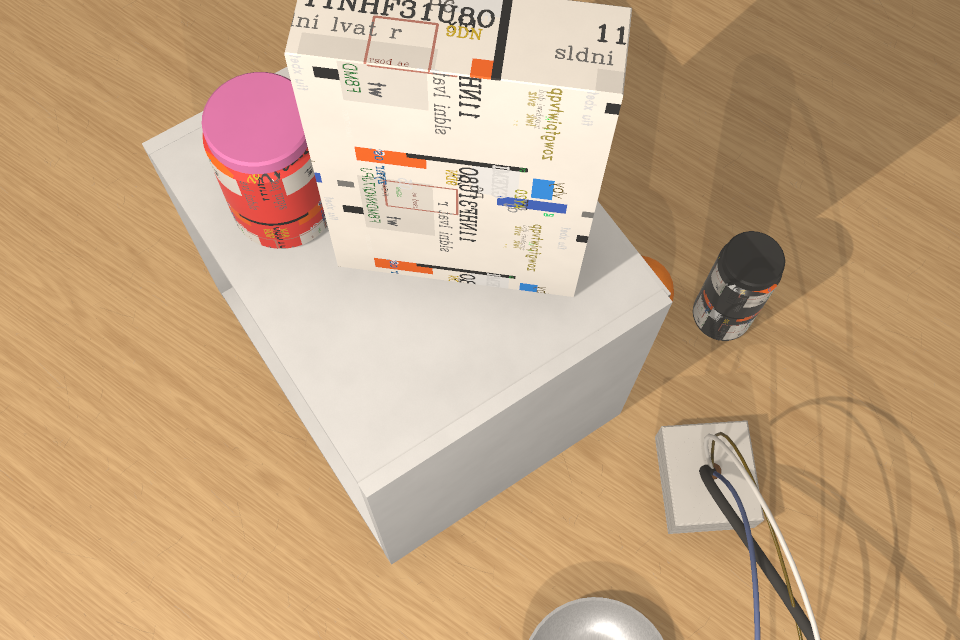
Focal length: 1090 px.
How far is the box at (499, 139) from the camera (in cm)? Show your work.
Physical size ~ 18.9 cm
Edges: (300, 115), (608, 153)
Size in the image = sqrt((608 - 300)**2 + (153 - 115)**2) = 310 px
Depth = focal length * physical size / size in the image = 1090 * 18.9 / 310 = 66.5 cm
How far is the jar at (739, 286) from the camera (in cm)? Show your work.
Physical size ~ 6.1 cm
Edges: (712, 268), (764, 303)
Size in the image = sqrt((764 - 712)**2 + (303 - 268)**2) = 63 px
Depth = focal length * physical size / size in the image = 1090 * 6.1 / 63 = 105.5 cm
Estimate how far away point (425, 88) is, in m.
0.619
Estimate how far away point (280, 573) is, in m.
1.084
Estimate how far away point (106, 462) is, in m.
1.122
